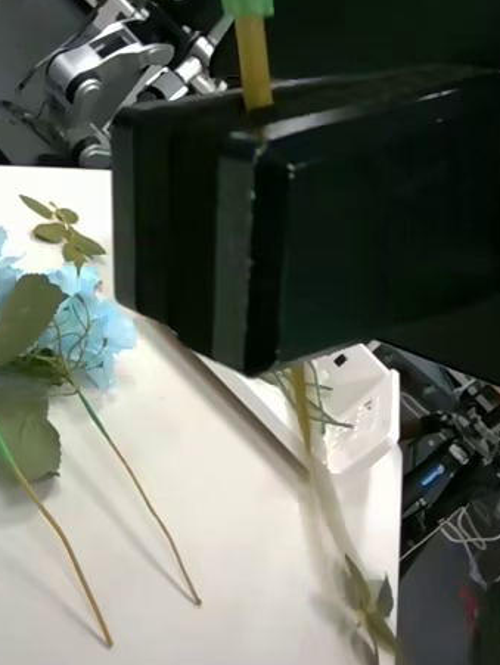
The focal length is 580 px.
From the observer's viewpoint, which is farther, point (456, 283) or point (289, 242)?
point (456, 283)

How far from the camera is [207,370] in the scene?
2.421ft

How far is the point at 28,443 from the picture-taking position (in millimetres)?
436

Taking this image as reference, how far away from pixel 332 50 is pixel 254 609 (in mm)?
494

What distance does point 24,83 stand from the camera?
9.993 ft

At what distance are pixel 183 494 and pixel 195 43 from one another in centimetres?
190.1

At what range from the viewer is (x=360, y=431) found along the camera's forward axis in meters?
0.789

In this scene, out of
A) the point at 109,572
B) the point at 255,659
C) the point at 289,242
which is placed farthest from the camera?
the point at 255,659

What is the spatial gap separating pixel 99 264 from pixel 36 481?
1.179ft

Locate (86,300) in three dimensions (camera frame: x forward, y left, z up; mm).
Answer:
(485, 139, 28)

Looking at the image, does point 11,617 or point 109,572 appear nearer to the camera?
point 11,617

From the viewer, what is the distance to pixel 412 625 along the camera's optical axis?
2143 millimetres

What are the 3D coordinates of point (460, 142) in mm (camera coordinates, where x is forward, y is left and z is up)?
(61, -22, 20)

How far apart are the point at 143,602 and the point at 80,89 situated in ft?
6.178

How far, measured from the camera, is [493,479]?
45.74 inches

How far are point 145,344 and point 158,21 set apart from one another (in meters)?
1.772

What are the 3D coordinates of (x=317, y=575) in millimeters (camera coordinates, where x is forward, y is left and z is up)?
(605, -69, -251)

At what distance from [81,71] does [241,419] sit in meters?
1.627

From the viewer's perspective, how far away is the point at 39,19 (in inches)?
164.57

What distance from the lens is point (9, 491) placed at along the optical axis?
0.402m

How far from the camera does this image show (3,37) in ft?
11.030

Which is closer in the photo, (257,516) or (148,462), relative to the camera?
(148,462)

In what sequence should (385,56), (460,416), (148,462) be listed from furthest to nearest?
1. (460,416)
2. (148,462)
3. (385,56)
